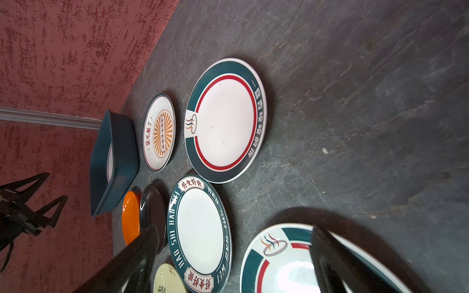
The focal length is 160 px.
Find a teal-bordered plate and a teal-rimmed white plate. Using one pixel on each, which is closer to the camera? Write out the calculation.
Teal-bordered plate: pixel (225, 118), depth ≈ 26.8 cm
Teal-rimmed white plate: pixel (277, 269), depth ≈ 19.4 cm
Depths: 19.4 < 26.8
Answer: teal-rimmed white plate
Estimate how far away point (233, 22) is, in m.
0.276
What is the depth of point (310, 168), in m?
0.180
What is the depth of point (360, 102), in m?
0.154
